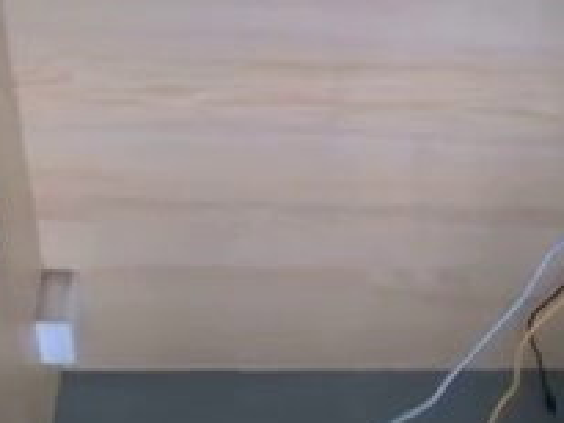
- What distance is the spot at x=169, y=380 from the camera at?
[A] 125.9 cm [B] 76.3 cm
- A
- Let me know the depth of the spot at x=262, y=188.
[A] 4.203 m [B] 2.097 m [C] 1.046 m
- C
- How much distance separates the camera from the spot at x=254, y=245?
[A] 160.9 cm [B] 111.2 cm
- B
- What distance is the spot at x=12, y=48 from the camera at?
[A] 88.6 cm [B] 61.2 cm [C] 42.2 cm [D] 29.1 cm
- A
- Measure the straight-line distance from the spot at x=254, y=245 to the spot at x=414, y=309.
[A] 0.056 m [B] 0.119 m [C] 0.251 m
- C
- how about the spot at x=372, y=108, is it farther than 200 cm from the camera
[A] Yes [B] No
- B
